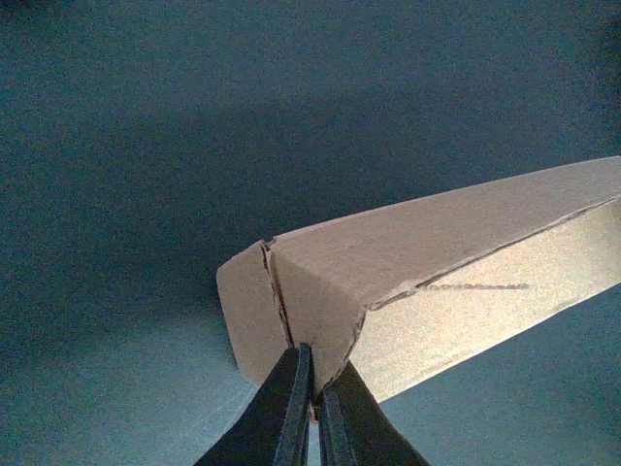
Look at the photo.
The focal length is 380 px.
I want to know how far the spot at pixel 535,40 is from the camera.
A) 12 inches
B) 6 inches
A) 12 inches
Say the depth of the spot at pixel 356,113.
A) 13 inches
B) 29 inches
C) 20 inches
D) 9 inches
D) 9 inches
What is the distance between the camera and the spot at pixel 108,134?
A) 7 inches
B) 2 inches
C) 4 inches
A) 7 inches
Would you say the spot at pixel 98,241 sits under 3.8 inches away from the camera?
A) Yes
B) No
B) No
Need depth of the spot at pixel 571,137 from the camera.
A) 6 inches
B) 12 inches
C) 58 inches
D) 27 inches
B) 12 inches
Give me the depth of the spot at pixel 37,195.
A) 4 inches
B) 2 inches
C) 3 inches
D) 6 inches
D) 6 inches
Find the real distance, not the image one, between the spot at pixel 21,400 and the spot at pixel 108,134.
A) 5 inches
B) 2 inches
A) 5 inches
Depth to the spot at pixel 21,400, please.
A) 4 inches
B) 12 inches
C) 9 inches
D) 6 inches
D) 6 inches
